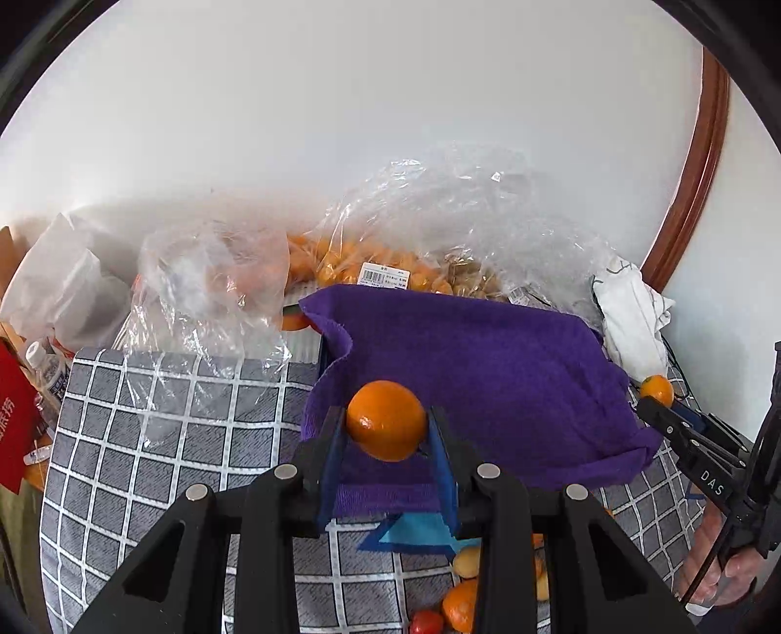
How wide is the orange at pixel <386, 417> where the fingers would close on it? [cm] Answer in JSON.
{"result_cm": 3.1}
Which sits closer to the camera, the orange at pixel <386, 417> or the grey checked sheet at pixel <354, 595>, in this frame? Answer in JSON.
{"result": "orange"}
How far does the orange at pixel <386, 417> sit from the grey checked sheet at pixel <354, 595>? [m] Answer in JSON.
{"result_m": 0.147}
